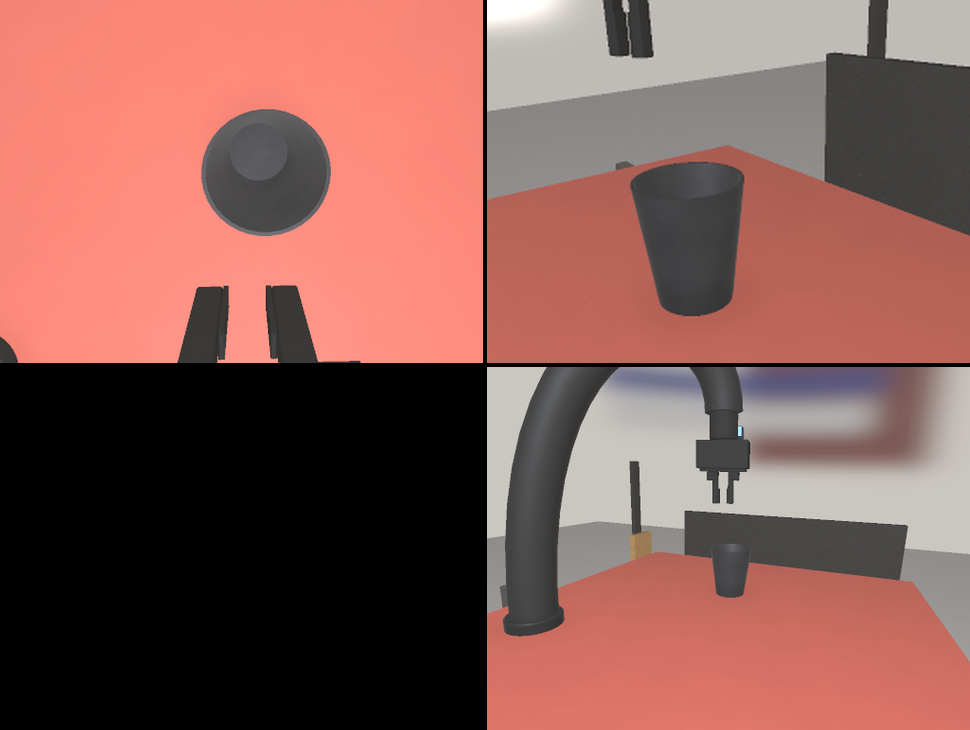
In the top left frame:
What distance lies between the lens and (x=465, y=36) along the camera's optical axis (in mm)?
319

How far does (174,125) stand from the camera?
33.9 centimetres

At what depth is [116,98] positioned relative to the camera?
13.11 inches

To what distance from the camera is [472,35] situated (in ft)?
1.047

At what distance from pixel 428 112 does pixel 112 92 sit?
314 mm

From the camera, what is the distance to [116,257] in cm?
37.2

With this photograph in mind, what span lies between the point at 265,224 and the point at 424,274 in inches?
8.94

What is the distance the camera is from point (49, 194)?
0.355 metres

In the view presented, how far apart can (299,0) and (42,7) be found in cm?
24.0

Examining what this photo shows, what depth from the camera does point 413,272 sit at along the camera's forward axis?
1.240ft

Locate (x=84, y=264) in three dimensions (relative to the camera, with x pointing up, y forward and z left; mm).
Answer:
(-85, 373, 164)

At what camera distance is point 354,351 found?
1.313 feet

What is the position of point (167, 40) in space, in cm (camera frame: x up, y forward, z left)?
(13.5, 32.0, 7.1)

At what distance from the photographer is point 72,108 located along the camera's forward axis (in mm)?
335

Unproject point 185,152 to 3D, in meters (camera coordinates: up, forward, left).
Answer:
(0.030, 0.346, 0.056)
